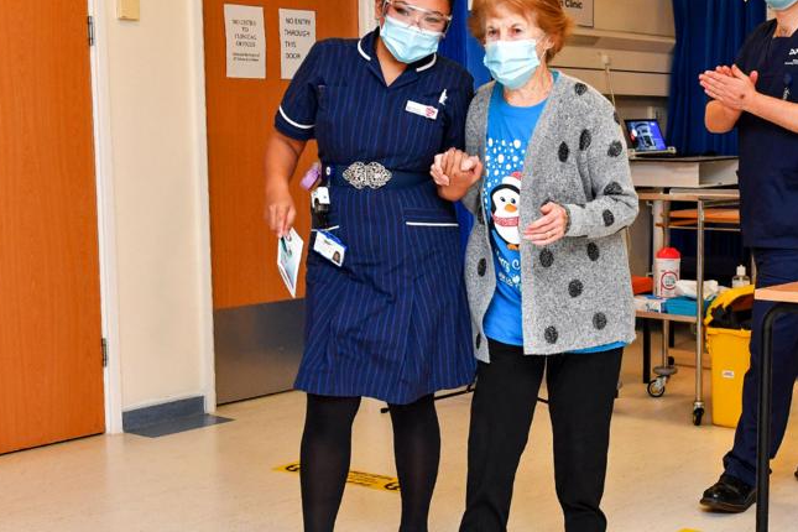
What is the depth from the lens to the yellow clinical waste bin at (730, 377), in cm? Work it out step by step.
Edges: (727, 328), (727, 427)
Actual size parallel to the image plane ~ 34.5 cm
Apparent size = 427 - 328 = 99 px
Focal length ~ 1190 px
Depth = focal length * actual size / apparent size = 1190 * 34.5 / 99 = 414.7 cm
